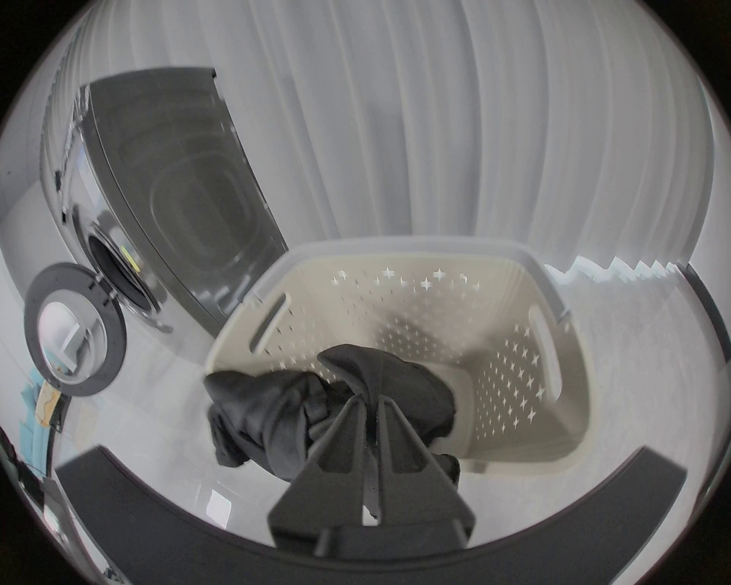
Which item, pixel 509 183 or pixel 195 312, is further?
pixel 509 183

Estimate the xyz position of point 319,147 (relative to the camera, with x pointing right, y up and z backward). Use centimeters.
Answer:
(-11.9, 36.6, -42.7)

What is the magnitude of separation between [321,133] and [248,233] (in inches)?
12.89

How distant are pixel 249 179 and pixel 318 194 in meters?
0.212

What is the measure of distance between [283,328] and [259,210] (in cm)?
41.4

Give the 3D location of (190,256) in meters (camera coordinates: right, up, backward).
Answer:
(-0.359, 0.073, -0.320)

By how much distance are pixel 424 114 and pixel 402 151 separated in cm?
10.3

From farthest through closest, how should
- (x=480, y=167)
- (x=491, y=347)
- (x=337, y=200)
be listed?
(x=337, y=200), (x=480, y=167), (x=491, y=347)

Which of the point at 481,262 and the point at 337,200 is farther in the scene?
the point at 337,200

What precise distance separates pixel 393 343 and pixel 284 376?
303 millimetres

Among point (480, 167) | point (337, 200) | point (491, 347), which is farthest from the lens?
point (337, 200)

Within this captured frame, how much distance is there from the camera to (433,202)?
1.609ft

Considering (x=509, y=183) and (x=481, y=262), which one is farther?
(x=509, y=183)

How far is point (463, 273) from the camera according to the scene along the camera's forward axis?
26.7 centimetres

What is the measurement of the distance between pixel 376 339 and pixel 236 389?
1.096ft

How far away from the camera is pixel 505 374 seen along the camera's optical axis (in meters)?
0.261

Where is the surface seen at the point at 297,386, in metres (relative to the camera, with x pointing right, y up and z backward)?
(-0.062, -0.086, -0.165)

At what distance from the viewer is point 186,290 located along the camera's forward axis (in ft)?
1.012

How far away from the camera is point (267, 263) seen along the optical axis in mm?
562

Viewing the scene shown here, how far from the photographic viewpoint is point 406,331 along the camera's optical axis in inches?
15.49

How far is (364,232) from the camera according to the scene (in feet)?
2.073

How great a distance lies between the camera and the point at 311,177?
1.764ft

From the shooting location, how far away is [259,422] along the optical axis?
0.417 ft
